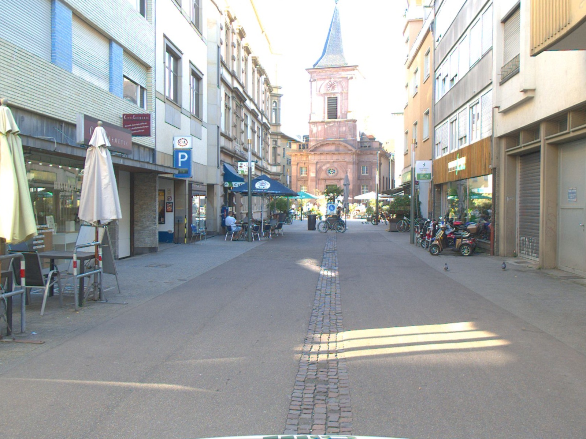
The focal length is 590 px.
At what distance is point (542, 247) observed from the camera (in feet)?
51.1

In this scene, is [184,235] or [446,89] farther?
[446,89]

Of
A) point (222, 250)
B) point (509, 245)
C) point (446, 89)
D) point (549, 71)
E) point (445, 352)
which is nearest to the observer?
point (445, 352)

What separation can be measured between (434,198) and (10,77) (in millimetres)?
24286

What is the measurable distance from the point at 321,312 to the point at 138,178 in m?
12.1

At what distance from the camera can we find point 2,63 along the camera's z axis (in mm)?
10398

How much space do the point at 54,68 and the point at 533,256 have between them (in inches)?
549

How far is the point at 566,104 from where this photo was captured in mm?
13708

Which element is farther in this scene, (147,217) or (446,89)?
(446,89)

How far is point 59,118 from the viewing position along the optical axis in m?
12.7

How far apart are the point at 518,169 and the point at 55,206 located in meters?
14.1

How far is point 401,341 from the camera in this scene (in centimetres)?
718

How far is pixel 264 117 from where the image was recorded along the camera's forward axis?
51.9m

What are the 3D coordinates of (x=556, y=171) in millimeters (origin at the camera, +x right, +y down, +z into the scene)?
(6778, -1181, 15357)

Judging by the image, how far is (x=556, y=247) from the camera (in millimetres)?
15399

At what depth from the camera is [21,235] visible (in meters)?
6.76

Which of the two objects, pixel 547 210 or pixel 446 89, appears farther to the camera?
pixel 446 89

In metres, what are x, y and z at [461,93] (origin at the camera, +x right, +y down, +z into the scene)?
(7.00, -4.99, 24.72)

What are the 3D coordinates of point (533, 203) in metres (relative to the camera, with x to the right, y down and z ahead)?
(7.11, -0.46, 17.68)

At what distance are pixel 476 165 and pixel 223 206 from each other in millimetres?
14776

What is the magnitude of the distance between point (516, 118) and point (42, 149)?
43.0ft

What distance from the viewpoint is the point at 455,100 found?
1021 inches

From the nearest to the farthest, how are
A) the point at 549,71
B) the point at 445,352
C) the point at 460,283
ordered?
the point at 445,352 → the point at 460,283 → the point at 549,71
